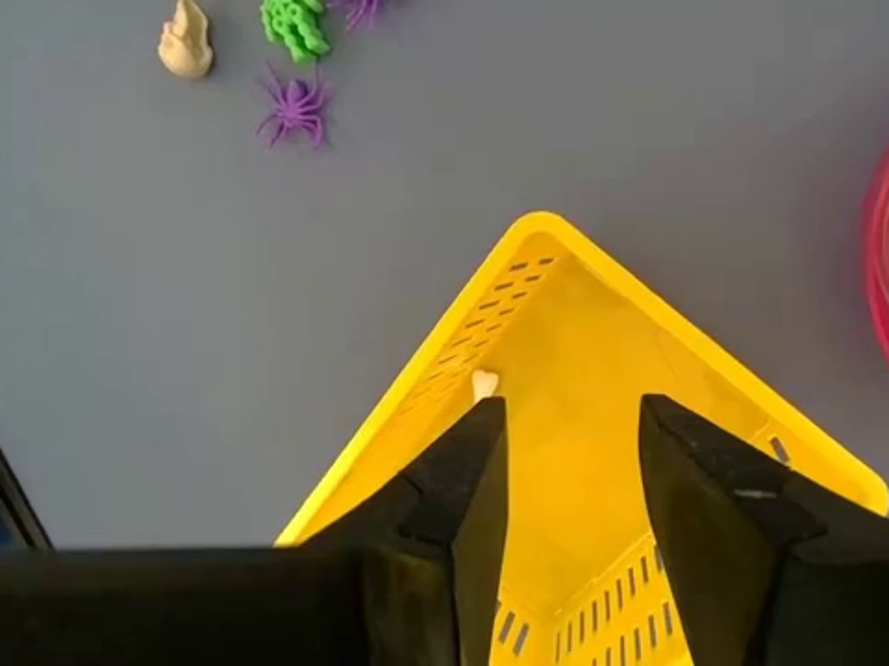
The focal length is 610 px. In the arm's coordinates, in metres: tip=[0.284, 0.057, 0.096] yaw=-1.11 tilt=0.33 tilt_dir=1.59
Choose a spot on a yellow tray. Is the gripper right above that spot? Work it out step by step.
Yellow tray: pixel (556, 322)
Where the gripper would land: (632, 324)
Offset right in the picture ≈ -0.025 m
Offset up in the picture ≈ -0.001 m
Picture right, in the arm's axes = (cos(yaw), sin(yaw)) = (cos(-1.11), sin(-1.11)) = (0.445, -0.896)
Picture up, in the arm's axes = (-sin(yaw), cos(yaw)) = (0.896, 0.445)
Move = offset right * picture right + offset up * picture up = -0.025 * (0.445, -0.896) + (-0.001) * (0.896, 0.445) = (-0.012, 0.022) m
Goal = tip + move = (0.284, 0.057) + (-0.012, 0.022) = (0.272, 0.079) m
Length of the move = sqrt((-0.012)^2 + 0.022^2) = 0.025 m
Lined up (within 0.02 m)? 0.025 >= 0.02, so no
